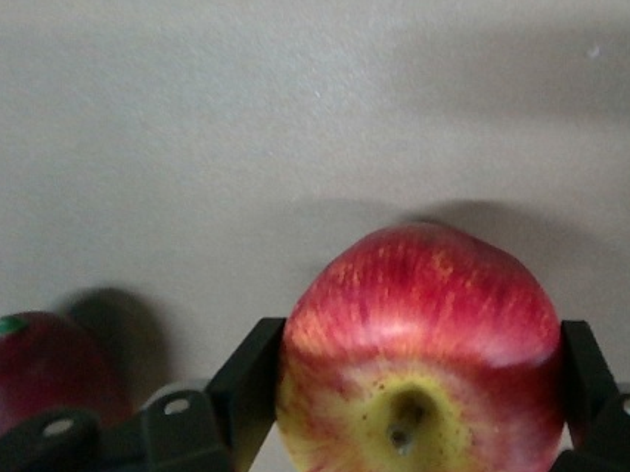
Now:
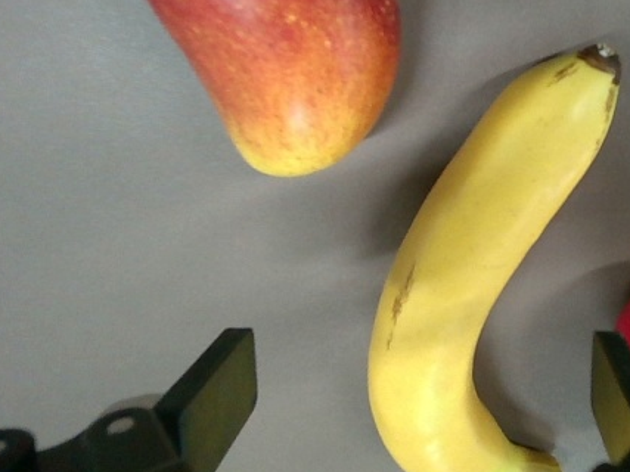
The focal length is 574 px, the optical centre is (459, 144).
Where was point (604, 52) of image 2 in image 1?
out of view
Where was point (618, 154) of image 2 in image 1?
out of view
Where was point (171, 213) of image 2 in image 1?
out of view
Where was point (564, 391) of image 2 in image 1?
out of view
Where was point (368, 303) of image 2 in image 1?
out of view
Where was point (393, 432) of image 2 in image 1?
out of view
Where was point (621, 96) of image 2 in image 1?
out of view
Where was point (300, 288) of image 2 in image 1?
out of view
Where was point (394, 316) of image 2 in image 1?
out of view
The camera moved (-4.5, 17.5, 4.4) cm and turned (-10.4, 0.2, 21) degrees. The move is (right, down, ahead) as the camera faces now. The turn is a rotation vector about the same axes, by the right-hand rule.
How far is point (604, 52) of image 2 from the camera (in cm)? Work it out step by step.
Same point in image 1: out of view, so can't triangulate
Depth by eye ~ 17.9 cm
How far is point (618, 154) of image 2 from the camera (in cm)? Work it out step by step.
Same point in image 1: out of view, so can't triangulate
Depth by eye ~ 20.9 cm
